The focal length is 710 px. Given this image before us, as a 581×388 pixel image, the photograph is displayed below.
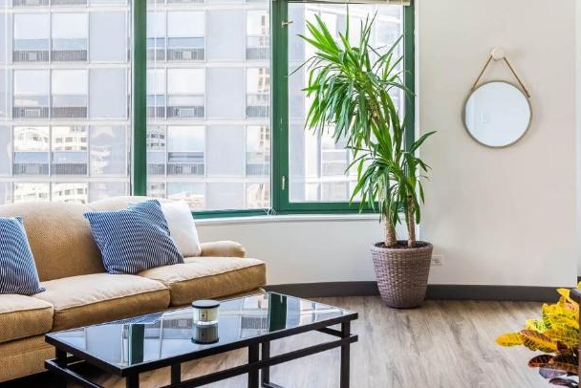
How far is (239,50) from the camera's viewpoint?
550 centimetres

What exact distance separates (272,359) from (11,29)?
3.03m

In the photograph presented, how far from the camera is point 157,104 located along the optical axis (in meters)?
5.27

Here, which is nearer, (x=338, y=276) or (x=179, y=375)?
(x=179, y=375)

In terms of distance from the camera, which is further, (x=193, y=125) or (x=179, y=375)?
(x=193, y=125)

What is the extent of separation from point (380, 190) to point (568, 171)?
147 cm

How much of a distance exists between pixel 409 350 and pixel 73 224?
210 cm

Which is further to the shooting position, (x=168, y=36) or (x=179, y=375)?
(x=168, y=36)

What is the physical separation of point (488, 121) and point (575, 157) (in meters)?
0.74

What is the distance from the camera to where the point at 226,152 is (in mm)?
5490

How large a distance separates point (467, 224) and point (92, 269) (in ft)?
9.14

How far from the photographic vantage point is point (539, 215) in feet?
17.7

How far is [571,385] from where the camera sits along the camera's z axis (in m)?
2.37

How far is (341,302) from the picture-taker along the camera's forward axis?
539cm

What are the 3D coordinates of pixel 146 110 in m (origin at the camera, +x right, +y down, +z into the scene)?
(-1.05, -0.61, 5.22)

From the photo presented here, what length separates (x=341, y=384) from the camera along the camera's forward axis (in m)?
3.10

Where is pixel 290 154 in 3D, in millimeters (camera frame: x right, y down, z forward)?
(4, -317, 5663)

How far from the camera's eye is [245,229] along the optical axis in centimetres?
539

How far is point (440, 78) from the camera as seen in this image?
212 inches

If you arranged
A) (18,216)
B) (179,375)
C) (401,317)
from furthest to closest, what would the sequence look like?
(401,317) → (18,216) → (179,375)

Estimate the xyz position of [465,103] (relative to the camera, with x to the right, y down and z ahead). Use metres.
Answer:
(1.33, -0.68, 5.37)

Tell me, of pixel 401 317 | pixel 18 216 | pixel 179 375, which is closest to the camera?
pixel 179 375

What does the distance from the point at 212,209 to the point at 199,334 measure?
269 cm
